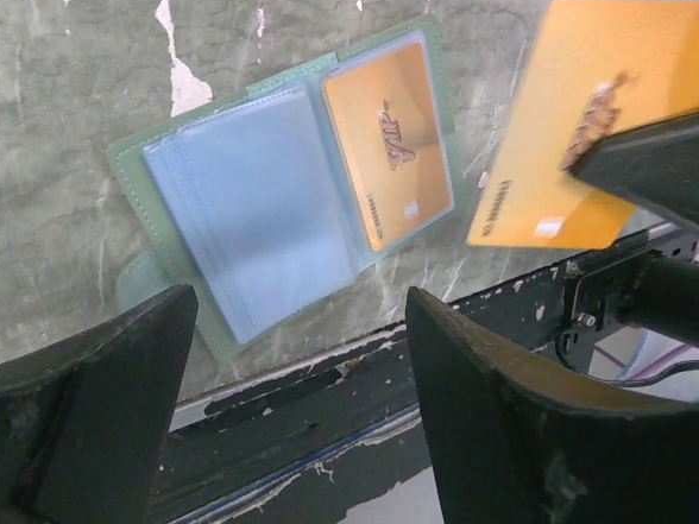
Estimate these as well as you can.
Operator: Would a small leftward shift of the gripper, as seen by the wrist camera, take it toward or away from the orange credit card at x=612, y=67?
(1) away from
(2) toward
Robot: 1
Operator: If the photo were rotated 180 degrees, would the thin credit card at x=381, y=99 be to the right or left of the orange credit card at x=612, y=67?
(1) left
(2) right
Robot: 2
